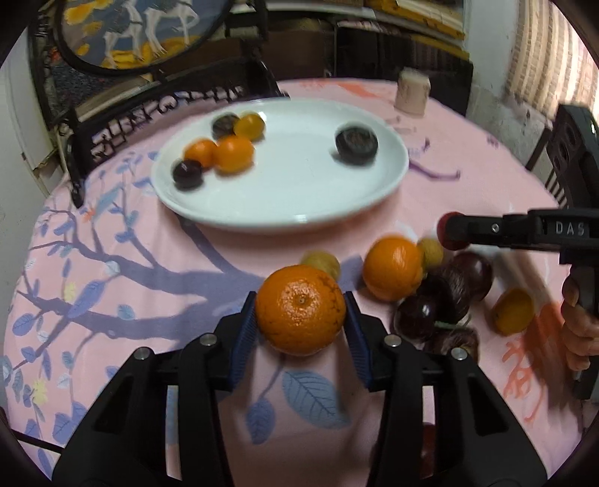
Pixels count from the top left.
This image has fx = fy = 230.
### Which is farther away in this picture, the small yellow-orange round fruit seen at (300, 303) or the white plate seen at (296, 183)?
The white plate is the more distant one.

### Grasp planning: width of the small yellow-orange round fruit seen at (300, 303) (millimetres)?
Somewhere near 42 millimetres.

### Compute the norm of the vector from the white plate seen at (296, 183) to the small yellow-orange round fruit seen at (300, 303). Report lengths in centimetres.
They're about 13 centimetres apart.

